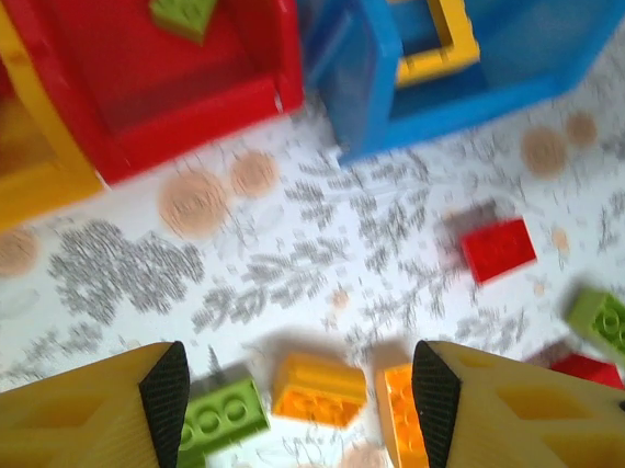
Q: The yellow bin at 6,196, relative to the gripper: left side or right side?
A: left
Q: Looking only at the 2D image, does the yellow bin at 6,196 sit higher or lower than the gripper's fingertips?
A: higher
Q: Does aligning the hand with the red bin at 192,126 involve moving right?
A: nope
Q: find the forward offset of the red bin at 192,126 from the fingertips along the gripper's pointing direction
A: 15.6 cm
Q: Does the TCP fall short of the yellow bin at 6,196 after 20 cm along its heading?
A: nope
